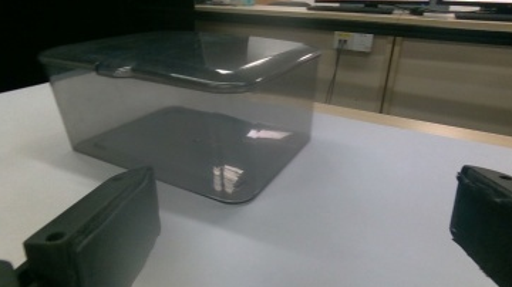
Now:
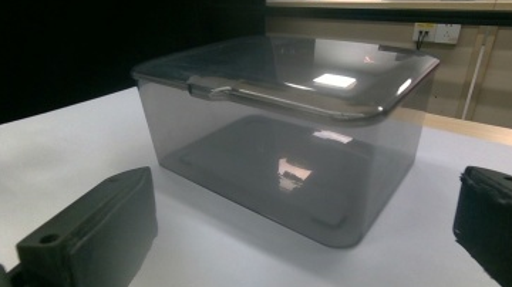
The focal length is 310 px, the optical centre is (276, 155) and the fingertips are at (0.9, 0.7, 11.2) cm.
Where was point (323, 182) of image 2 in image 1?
[220, 151]
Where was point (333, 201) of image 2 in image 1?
[226, 163]
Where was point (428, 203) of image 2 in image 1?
[317, 170]
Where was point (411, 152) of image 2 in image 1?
[304, 130]
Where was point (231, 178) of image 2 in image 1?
[142, 155]
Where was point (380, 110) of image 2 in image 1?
[257, 81]
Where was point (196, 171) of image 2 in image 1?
[111, 153]
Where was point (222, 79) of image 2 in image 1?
[125, 60]
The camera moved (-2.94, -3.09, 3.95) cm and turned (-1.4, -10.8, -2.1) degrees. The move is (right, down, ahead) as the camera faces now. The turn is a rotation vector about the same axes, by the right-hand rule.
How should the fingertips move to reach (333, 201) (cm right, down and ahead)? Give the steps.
In image 1: (226, 163)
Lens distortion: small
Corrected for the turn = (226, 163) rotated by (1.4, 10.8, 2.1) degrees = (285, 155)
Parallax in x = 285 - 333 = -48 px
Pixels from centre = 285 - 276 = 9 px
Depth = (focal length · move right - pixels from centre · move ahead) / parallax = (310 · (-2.94) - 9 · 3.95) / (-48) = (-911.4 - 35.55) / (-48) = -946.95 / (-48) = 19.7 cm
Right of the camera = (x - centre x) · depth / focal length = (333 - 276) · 19.7 / 310 = 3.6 cm
Down from the camera = (y - centre y) · depth / focal length = (201 - 155) · 19.7 / 310 = 2.9 cm
From the fingertips = (right, down, depth) - fingertips = (3.6, 2.9, 19.7) - (0.9, 0.7, 11.2) = (2.7, 2.2, 8.5) cm
Between the fingers? no
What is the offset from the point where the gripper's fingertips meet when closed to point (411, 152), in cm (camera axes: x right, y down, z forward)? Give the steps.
In image 1: (304, 130)
Lens distortion: small
Corrected for the turn = (304, 130) rotated by (1.4, 10.8, 2.1) degrees = (366, 123)
Parallax in x = 366 - 411 = -45 px
Pixels from centre = 366 - 276 = 90 px
Depth = (focal length · move right - pixels from centre · move ahead) / parallax = (310 · (-2.94) - 90 · 3.95) / (-45) = (-911.4 - 355.5) / (-45) = -1266.9 / (-45) = 28.2 cm
Right of the camera = (x - centre x) · depth / focal length = (411 - 276) · 28.2 / 310 = 12.3 cm
Down from the camera = (y - centre y) · depth / focal length = (152 - 155) · 28.2 / 310 = -0.3 cm
From the fingertips = (right, down, depth) - fingertips = (12.3, -0.3, 28.2) - (0.9, 0.7, 11.2) = (11.4, -1.0, 17.0) cm
Between the fingers? no
